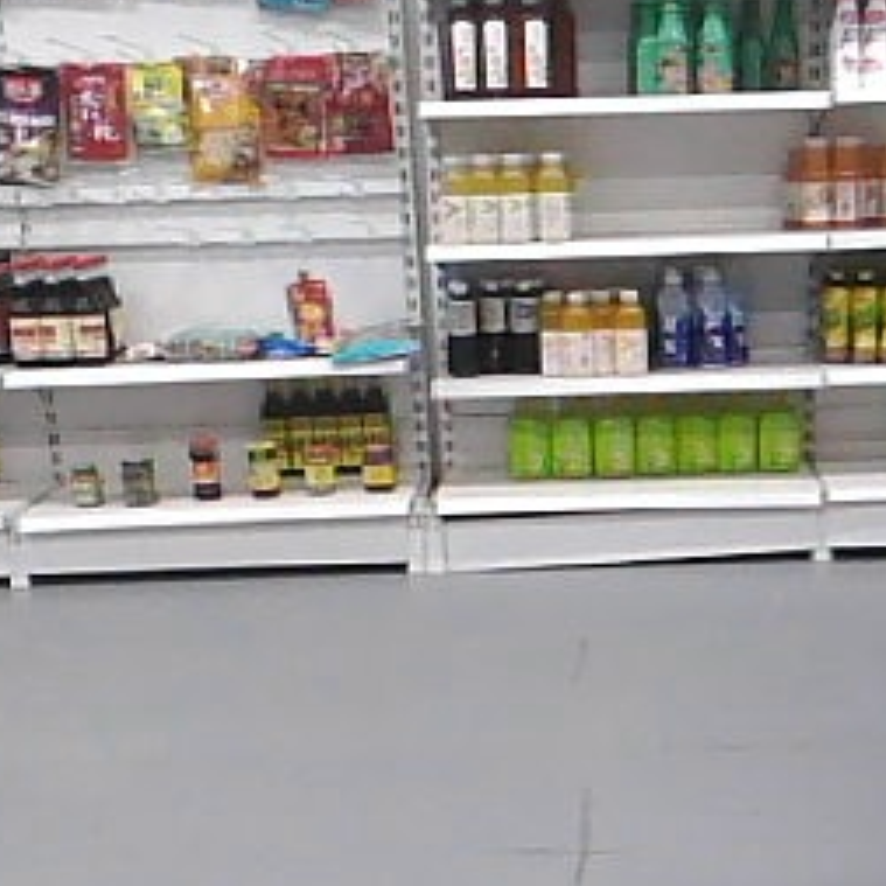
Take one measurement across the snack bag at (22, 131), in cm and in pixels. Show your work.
Real size ~ 25.0 cm
Endpoints: (22, 68), (22, 183)
Apparent size = 183 - 68 = 115 px
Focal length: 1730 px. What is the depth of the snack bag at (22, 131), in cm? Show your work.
Distance = focal length * real size / apparent size = 1730 * 25.0 / 115 = 376.1 cm
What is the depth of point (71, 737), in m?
3.014
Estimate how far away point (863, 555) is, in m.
3.954
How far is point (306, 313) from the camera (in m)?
4.070
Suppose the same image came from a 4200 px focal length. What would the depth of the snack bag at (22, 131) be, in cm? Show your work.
Distance = focal length * real size / apparent size = 4200 * 25.0 / 115 = 913.0 cm
